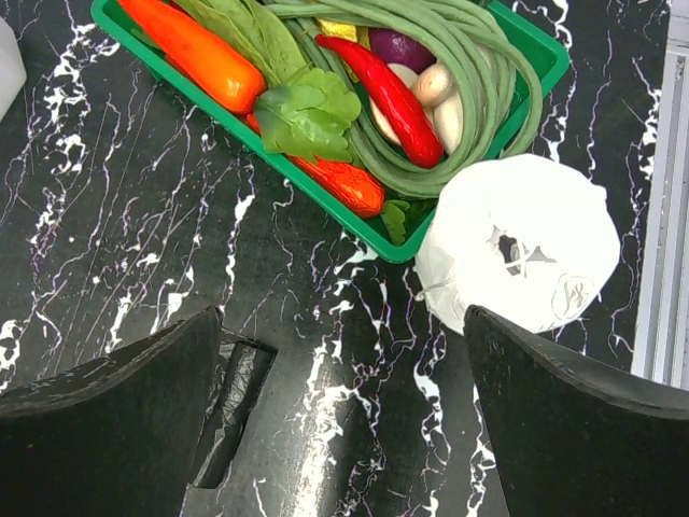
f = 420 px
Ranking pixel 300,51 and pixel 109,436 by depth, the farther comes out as pixel 300,51.
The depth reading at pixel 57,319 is 39.4 centimetres.
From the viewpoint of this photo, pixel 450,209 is 30.3 centimetres away.
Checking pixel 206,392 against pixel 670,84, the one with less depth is pixel 206,392.
